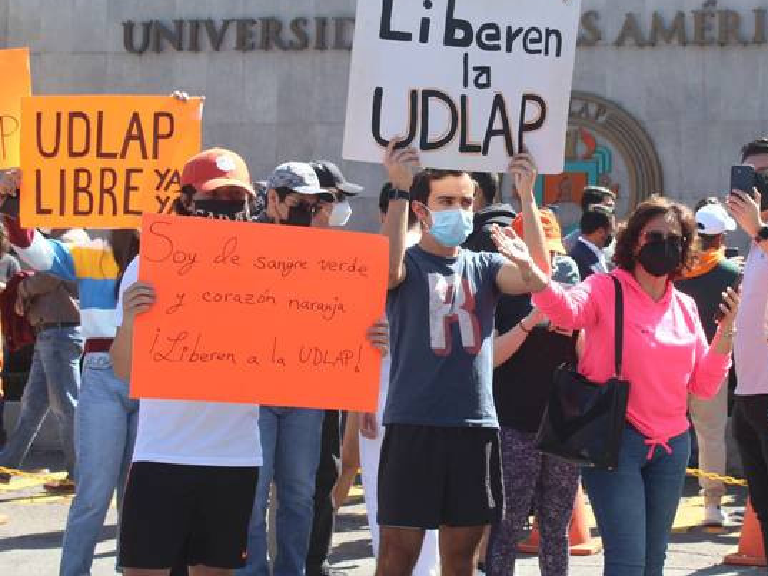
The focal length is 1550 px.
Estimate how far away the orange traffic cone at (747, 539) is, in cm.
881.2
